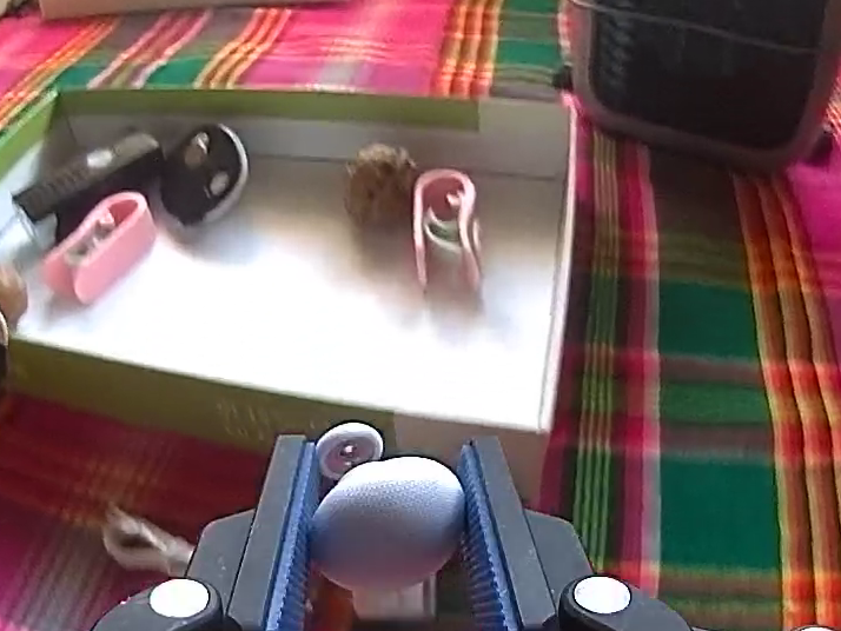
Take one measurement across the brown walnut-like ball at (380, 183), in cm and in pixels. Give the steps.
Physical size ≈ 2.9 cm
Endpoints: (376, 226), (385, 145)
Apparent size = √((385 - 376)² + (226 - 145)²) = 81 px
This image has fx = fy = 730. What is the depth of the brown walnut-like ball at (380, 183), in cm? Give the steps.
Depth = focal length · physical size / apparent size = 730 · 2.9 / 81 = 26.1 cm
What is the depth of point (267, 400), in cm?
18.2
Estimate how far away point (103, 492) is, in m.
0.199
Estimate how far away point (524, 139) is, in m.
0.275
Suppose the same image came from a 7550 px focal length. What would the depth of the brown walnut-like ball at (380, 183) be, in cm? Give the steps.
Depth = focal length · physical size / apparent size = 7550 · 2.9 / 81 = 270.3 cm
